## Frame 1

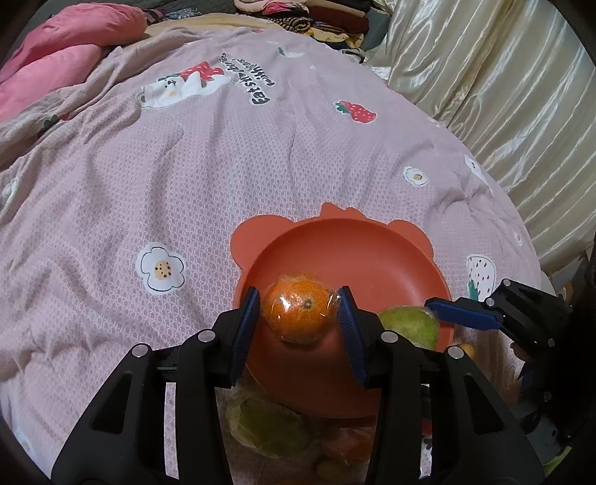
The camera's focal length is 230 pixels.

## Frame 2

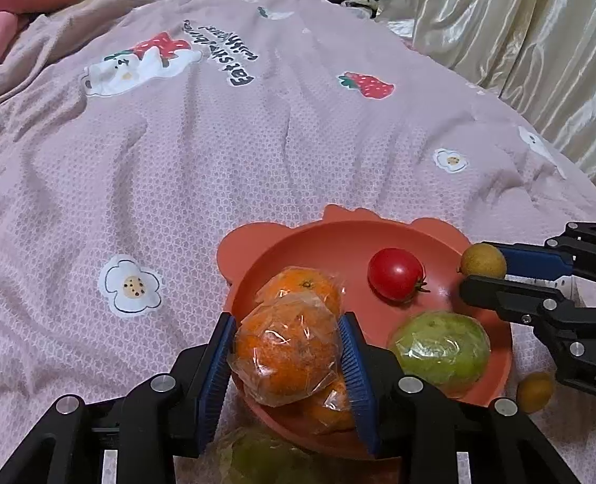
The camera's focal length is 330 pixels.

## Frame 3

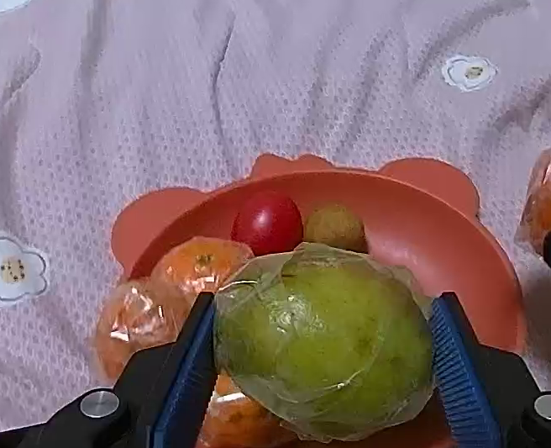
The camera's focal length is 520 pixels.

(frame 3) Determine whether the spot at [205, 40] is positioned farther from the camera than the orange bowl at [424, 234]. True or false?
True.
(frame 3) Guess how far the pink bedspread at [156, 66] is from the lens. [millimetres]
272 millimetres.
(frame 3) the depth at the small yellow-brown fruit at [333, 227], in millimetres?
210 millimetres.
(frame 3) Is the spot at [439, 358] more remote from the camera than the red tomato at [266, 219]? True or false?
False.
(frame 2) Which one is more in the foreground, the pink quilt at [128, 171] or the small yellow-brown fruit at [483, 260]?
The small yellow-brown fruit.
